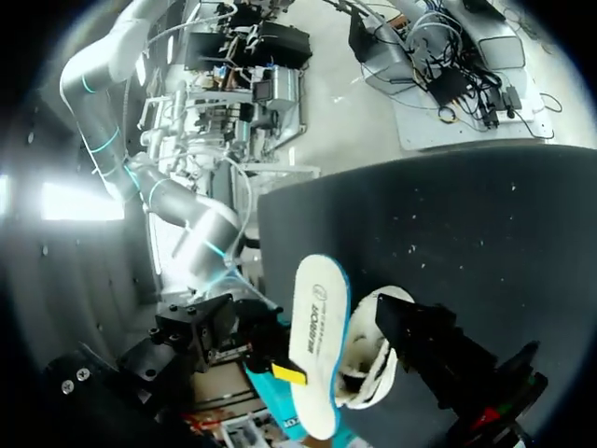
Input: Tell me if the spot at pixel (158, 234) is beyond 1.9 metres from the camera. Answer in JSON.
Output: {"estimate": true}
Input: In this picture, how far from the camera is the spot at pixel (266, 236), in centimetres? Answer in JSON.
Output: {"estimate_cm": 62.8}
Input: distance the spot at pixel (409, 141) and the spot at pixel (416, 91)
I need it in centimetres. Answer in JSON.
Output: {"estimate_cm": 27.4}
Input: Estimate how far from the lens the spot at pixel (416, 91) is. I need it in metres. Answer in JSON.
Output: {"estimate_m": 0.656}
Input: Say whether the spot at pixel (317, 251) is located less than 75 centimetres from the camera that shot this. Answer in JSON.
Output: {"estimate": true}
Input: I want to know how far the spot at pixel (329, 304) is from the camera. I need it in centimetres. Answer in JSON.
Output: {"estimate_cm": 13.5}
